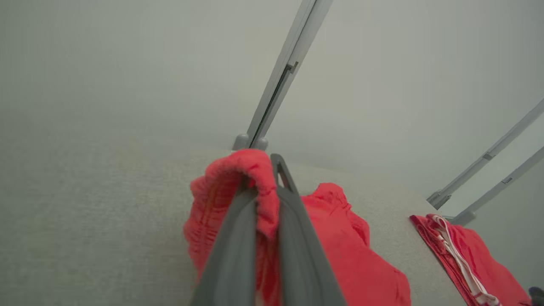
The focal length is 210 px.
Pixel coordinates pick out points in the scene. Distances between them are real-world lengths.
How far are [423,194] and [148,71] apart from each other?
132.5 centimetres

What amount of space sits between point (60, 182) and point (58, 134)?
9.6 centimetres

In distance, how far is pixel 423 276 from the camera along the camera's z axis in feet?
0.971

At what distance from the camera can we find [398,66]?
62.6cm

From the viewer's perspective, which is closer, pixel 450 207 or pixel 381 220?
pixel 381 220

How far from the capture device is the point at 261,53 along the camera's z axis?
21.23 inches

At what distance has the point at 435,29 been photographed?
0.574m

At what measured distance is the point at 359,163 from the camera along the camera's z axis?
2.797 ft

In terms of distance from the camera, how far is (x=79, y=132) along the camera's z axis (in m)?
0.274

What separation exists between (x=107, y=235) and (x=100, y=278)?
0.124 ft

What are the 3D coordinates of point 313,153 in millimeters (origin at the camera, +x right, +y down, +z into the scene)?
(153, 24, 777)

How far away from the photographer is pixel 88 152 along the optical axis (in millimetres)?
250

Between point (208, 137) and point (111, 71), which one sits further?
point (208, 137)

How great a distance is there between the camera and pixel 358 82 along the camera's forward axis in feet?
2.081

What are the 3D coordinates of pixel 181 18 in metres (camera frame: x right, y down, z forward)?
(-0.207, -0.291, 0.462)

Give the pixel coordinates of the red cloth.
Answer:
(265, 183)

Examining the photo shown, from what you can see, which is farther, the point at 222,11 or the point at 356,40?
the point at 356,40

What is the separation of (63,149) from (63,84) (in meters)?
0.401
